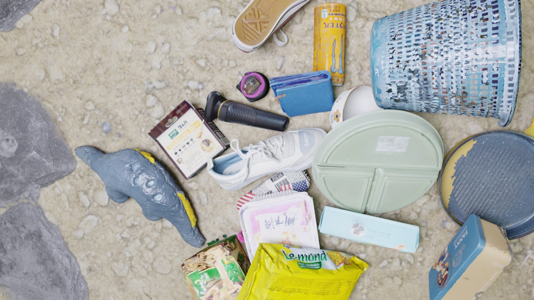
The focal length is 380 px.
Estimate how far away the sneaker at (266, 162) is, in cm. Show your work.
Edge pixels: (206, 169), (326, 133)
Actual span across the line of sight ≈ 23.6 cm
Apparent span = √((326 - 206)² + (169 - 133)²) = 125 px
Distance from the camera = focal length × actual span / apparent span = 380 × 23.6 / 125 = 71.7 cm
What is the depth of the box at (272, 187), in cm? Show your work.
Edge pixels: (238, 200), (310, 179)
Actual span across the line of sight ≈ 15.1 cm
Apparent span = √((310 - 238)² + (200 - 179)²) = 75 px
Distance from the camera = focal length × actual span / apparent span = 380 × 15.1 / 75 = 76.5 cm
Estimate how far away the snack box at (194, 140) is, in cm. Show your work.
Edge pixels: (166, 115), (206, 164)
Actual span across the line of sight ≈ 13.0 cm
Apparent span = √((206 - 166)² + (164 - 115)²) = 63 px
Distance from the camera = focal length × actual span / apparent span = 380 × 13.0 / 63 = 78.4 cm
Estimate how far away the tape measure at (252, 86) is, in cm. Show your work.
Edge pixels: (244, 73), (265, 96)
Actual span across the line of sight ≈ 6.0 cm
Apparent span = √((265 - 244)² + (96 - 73)²) = 31 px
Distance from the camera = focal length × actual span / apparent span = 380 × 6.0 / 31 = 73.5 cm
